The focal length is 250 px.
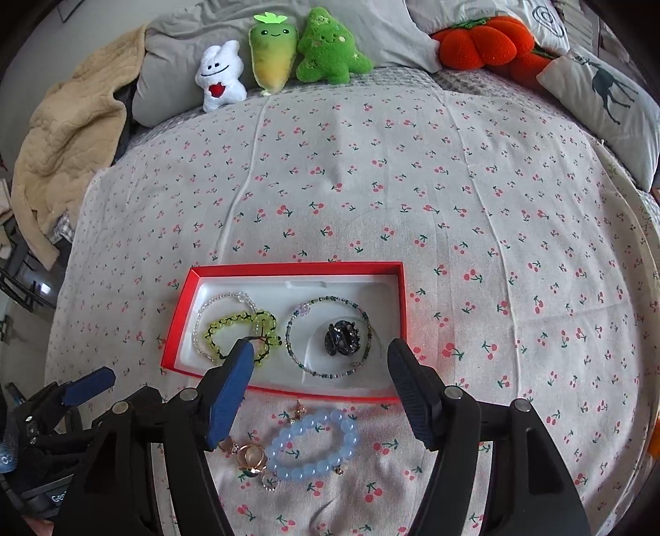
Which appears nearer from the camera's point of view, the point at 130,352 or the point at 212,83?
the point at 130,352

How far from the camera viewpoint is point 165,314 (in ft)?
0.803

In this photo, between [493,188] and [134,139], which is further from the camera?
[134,139]

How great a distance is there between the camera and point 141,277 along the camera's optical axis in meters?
0.281

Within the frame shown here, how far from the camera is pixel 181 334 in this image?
0.189 m

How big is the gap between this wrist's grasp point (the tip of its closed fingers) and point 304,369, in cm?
3.9

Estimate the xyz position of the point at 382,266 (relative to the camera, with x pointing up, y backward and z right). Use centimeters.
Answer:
(0.9, -17.4, 4.2)

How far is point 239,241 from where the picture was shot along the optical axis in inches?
10.80

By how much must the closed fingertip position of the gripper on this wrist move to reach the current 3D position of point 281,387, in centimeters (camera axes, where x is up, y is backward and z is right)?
(-3.3, -2.2, -2.7)

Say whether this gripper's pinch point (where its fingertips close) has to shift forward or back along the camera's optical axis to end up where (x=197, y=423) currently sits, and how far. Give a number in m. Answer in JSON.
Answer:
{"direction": "back", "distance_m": 0.065}

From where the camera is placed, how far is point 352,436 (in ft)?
0.546

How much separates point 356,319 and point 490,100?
0.463m

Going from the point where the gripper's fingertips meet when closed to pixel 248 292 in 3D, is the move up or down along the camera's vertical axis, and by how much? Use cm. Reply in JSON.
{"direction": "up", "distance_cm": 2.5}

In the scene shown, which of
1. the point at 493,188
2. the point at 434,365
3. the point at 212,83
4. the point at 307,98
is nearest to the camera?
the point at 434,365

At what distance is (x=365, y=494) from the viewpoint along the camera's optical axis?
0.137 metres

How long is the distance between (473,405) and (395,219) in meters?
0.207

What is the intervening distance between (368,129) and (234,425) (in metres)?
0.385

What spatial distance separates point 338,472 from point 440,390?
14.1 centimetres

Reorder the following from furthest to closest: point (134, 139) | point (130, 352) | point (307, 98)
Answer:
point (134, 139) > point (307, 98) > point (130, 352)

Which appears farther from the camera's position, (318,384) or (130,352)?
(130,352)

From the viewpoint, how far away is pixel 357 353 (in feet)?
0.542

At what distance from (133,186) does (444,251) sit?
1.852ft

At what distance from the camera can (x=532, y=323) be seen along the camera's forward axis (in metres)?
0.171

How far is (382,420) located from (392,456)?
31mm

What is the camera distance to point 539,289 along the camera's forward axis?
18.3 centimetres

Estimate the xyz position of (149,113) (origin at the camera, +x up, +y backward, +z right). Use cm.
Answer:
(53.0, -53.8, -55.6)

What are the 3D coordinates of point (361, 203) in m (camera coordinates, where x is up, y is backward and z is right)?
(0.081, -0.260, 0.042)
